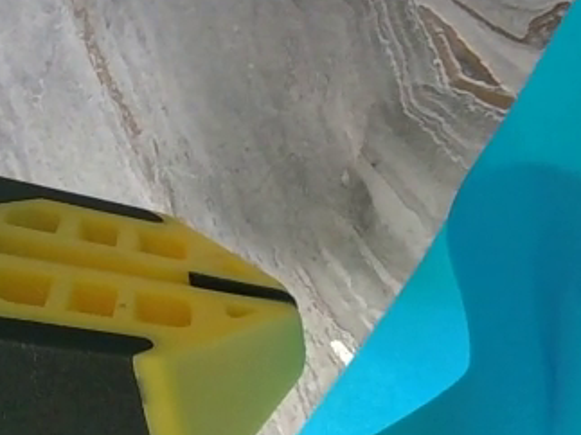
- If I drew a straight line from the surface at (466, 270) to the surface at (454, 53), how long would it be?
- 0.039 m
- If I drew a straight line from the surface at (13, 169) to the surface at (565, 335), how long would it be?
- 0.303 m
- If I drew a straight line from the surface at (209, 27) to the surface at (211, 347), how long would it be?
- 0.102 m
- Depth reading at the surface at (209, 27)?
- 0.188 m
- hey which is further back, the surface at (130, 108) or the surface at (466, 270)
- The surface at (130, 108)
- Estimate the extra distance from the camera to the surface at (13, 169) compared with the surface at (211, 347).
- 0.240 m
